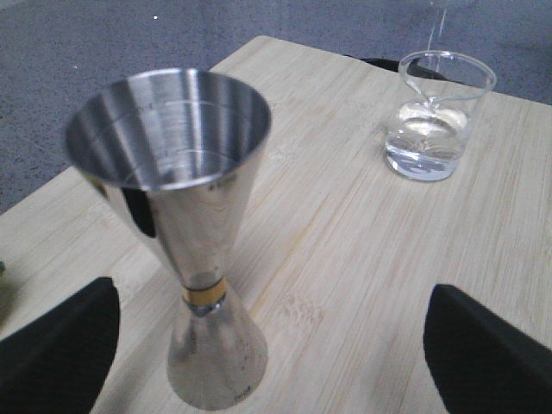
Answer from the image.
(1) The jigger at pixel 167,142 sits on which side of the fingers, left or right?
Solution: left
